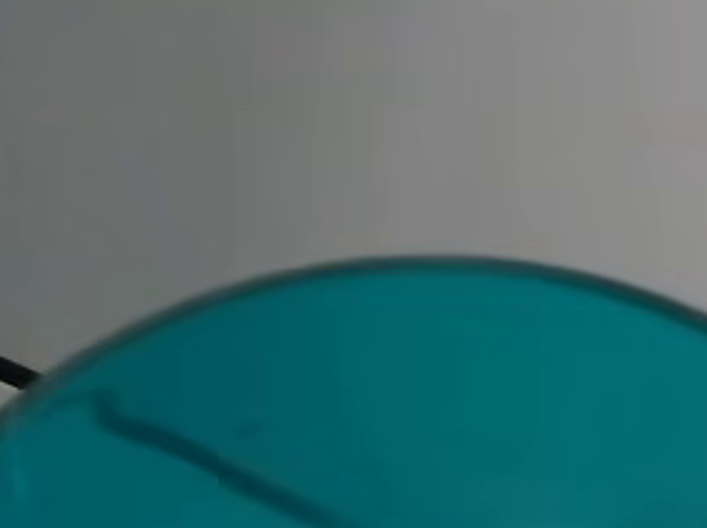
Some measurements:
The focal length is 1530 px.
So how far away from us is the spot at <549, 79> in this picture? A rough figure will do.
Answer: 0.37 meters
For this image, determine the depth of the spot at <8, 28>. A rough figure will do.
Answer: 0.38 meters
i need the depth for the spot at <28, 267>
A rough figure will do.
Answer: 0.37 meters
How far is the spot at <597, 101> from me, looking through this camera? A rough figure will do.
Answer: 0.36 meters
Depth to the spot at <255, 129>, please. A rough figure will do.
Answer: 0.39 meters
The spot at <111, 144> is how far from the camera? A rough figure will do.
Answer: 0.38 meters
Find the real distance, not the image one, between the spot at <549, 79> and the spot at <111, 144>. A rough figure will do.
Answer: 0.11 meters
